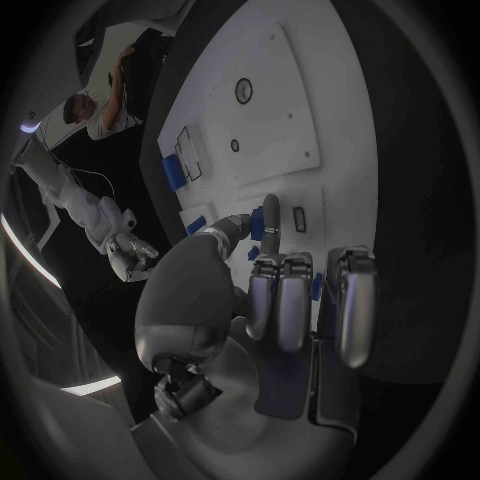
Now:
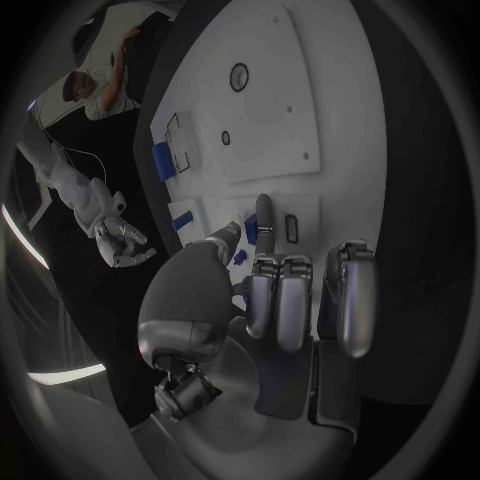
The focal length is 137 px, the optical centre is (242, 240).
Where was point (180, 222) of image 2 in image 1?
[193, 228]
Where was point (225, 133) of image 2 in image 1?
[234, 141]
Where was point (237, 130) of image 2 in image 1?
[245, 137]
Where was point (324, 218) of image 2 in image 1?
[327, 206]
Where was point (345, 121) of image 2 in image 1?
[338, 119]
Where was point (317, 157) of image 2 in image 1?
[316, 154]
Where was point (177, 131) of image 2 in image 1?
[187, 143]
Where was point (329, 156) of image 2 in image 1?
[327, 151]
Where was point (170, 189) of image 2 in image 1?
[181, 198]
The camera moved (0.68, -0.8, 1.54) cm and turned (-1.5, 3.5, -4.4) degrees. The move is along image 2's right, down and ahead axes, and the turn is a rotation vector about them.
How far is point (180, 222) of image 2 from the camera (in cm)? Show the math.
Same point in image 1: (193, 228)
Lens distortion: small
Without the rotation = (193, 228) rotated by (1.5, -3.5, 4.4) degrees = (184, 220)
Disparity in x = 184 - 180 = 4 px, too small to triangulate
Depth ≈ 22.6 cm
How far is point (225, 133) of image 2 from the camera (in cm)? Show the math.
Same point in image 1: (234, 141)
Lens distortion: too large to triangulate
Depth ≈ 12.6 cm
